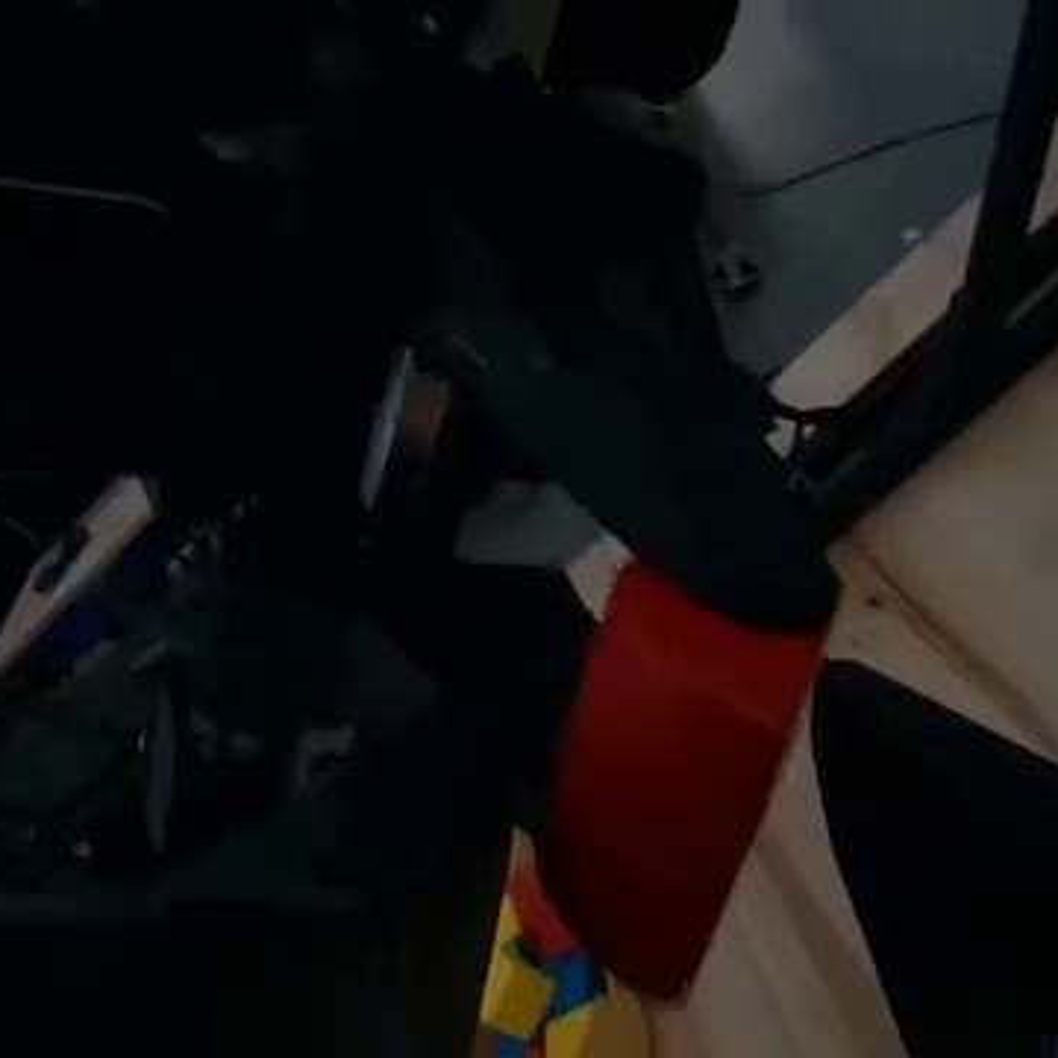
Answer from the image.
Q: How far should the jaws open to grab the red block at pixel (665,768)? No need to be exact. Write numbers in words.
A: eighteen millimetres
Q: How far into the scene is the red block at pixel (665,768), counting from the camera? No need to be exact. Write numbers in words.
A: seventy-nine millimetres
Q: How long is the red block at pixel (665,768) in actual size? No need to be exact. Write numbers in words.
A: thirty-one millimetres
